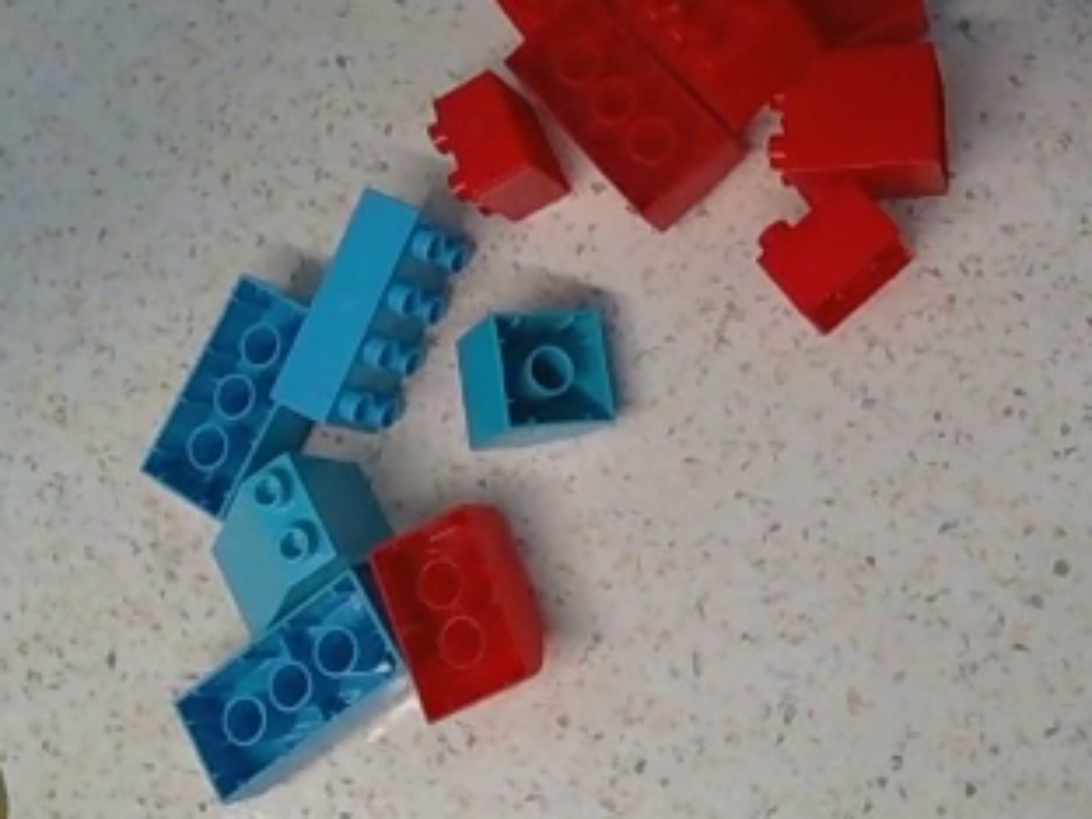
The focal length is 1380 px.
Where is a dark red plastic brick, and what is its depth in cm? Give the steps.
Location: (509, 173)
Edge pixels: (464, 85), (524, 215)
Size in pixels = sqrt((524 - 464)^2 + (215 - 85)^2) = 143 px
True size ≈ 4.0 cm
Depth = focal length * true size / size in pixels = 1380 * 4.0 / 143 = 38.6 cm
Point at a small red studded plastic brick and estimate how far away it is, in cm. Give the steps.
Location: (453, 575)
Edge pixels: (430, 522), (492, 690)
Size in pixels = sqrt((492 - 430)^2 + (690 - 522)^2) = 179 px
True size ≈ 4.6 cm
Depth = focal length * true size / size in pixels = 1380 * 4.6 / 179 = 35.5 cm
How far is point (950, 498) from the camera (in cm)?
34.6
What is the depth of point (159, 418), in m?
0.417
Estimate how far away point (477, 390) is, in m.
0.366
